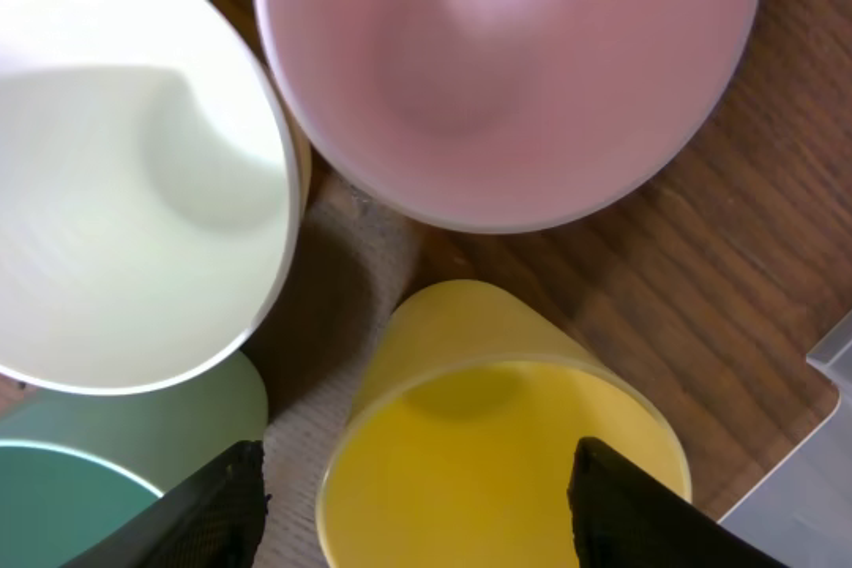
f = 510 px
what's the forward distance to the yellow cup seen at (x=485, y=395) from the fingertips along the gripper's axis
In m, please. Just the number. 0.082
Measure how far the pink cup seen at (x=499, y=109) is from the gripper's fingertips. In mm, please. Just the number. 117
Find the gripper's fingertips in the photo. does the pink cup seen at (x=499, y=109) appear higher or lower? higher
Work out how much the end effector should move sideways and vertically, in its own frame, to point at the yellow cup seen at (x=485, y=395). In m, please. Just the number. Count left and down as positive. (-0.030, 0.048)
